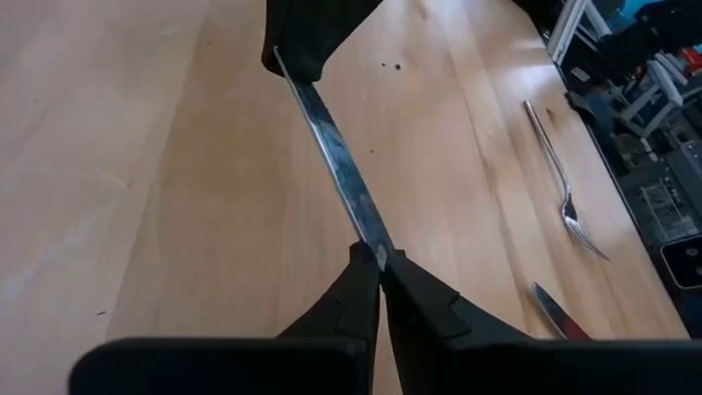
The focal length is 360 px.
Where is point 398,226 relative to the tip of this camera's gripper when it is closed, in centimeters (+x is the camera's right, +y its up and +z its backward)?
(1.1, 0.7, -6.2)

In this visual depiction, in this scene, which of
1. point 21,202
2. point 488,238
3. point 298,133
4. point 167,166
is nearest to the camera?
point 21,202

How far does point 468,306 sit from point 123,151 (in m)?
0.115

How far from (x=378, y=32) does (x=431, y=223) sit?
145 millimetres

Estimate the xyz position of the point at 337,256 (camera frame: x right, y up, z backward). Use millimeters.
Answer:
(-7, -22, -144)

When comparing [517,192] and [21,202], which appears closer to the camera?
[21,202]

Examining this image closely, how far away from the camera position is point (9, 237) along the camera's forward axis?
3.57 inches

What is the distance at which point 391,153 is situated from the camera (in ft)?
0.636

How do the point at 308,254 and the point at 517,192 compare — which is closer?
the point at 308,254

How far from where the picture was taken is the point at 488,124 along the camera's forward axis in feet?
0.907

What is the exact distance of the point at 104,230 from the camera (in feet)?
0.338

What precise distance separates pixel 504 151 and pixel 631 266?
0.162 m

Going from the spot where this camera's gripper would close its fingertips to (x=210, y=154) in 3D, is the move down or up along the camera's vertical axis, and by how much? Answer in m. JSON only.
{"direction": "up", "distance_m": 0.037}

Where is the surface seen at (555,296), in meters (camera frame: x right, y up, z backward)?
(0.125, -0.060, -0.219)

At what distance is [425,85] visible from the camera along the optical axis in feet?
0.817

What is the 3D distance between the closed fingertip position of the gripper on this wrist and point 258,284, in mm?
45

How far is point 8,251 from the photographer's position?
3.51 inches

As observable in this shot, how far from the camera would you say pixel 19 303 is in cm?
8.6

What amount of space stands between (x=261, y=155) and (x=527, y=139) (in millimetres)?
248

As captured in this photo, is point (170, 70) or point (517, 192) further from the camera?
point (517, 192)

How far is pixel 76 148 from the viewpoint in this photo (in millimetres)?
109

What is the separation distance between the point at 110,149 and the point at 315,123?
68 millimetres

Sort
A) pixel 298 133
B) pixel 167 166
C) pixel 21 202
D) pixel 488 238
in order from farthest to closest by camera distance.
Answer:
pixel 488 238
pixel 298 133
pixel 167 166
pixel 21 202

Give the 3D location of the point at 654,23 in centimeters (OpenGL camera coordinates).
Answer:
(50.4, 29.8, -59.0)

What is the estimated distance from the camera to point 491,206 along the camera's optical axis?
226 millimetres

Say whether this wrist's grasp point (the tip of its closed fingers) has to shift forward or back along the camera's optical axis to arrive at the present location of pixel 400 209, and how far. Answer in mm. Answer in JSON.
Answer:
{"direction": "forward", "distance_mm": 68}

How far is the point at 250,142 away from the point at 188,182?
33mm
